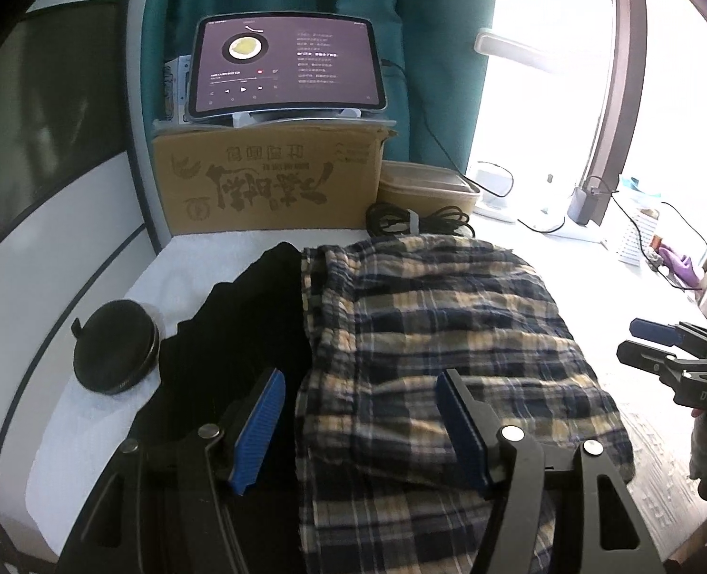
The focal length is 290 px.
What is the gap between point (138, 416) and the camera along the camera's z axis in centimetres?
13.8

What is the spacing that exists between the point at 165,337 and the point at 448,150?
0.455m

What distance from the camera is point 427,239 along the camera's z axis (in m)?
0.212

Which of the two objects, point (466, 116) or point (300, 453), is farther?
point (466, 116)

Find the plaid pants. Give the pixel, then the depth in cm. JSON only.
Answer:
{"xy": [439, 347], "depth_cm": 17.2}

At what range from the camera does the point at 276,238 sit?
33.4 cm

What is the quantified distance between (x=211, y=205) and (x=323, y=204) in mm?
135

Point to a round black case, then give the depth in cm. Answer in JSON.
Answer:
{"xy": [113, 354], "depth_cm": 15.6}

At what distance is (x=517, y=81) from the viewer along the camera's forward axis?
1.268 feet

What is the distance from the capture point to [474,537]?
98 mm

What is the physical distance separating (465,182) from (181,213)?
394 mm

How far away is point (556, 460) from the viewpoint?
0.057 meters

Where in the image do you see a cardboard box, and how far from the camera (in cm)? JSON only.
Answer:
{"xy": [268, 181], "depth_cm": 30.4}

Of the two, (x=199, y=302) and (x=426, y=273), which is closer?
(x=426, y=273)

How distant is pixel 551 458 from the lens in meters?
0.058

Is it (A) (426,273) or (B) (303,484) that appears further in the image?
(A) (426,273)

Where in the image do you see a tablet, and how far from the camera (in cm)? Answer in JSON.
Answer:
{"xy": [287, 67], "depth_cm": 27.3}

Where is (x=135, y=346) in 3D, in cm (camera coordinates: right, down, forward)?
(-16.3, 4.2, 17.1)

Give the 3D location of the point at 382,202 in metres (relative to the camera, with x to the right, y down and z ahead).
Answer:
(0.035, -0.103, 0.345)

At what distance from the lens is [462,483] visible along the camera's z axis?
0.372 ft

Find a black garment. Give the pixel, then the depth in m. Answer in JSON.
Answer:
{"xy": [249, 328], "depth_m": 0.195}

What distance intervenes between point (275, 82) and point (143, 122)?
0.557ft
